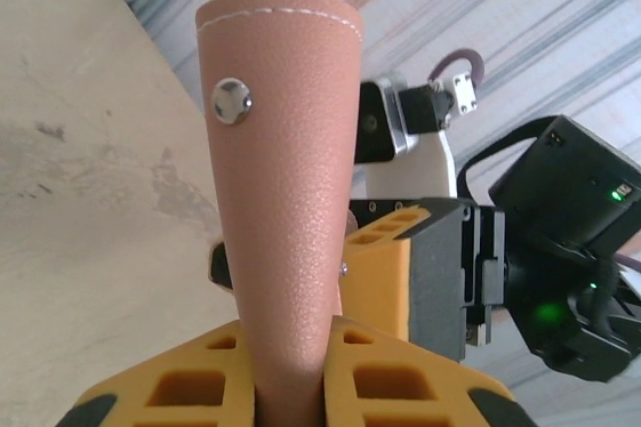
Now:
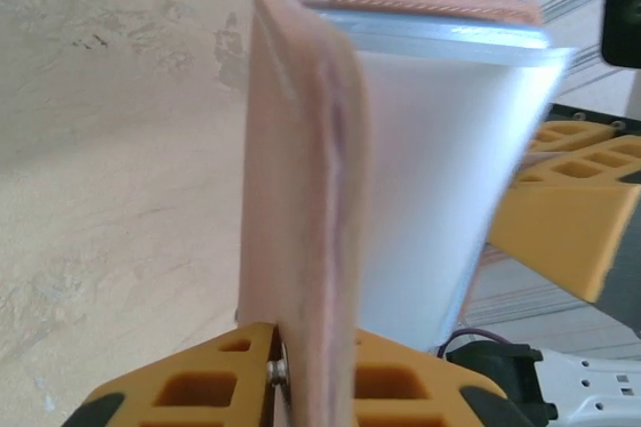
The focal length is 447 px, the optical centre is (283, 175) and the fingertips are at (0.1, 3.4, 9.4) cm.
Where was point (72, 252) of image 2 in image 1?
[20, 394]
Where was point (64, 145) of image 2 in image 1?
[11, 289]
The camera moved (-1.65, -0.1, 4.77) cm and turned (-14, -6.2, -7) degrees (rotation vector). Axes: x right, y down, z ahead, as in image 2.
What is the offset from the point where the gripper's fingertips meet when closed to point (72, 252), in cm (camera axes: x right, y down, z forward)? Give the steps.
Same point in image 1: (20, 394)
Lens distortion: small, but there's too little parallax to triangulate reliably
Depth by eye: about 26.8 cm
Right of the camera: about -12.8 cm
Down from the camera: about 4.7 cm
From the fingertips = (right, down, depth) - fingertips = (-12.8, 4.7, 26.8) - (0.1, 3.4, 9.4) = (-12.9, 1.3, 17.4) cm
Between the fingers? no
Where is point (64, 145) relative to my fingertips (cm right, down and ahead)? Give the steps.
Same point in image 1: (11, 289)
Lens distortion: small, but there's too little parallax to triangulate reliably
Depth by eye: about 28.9 cm
Right of the camera = (x - centre x) * depth / focal length = (64 - 283) * 28.9 / 447 = -14.2 cm
Down from the camera = (y - centre y) * depth / focal length = (145 - 175) * 28.9 / 447 = -1.9 cm
From the fingertips = (right, down, depth) - fingertips = (-14.2, -1.9, 28.9) - (0.1, 3.4, 9.4) = (-14.3, -5.3, 19.5) cm
Between the fingers? no
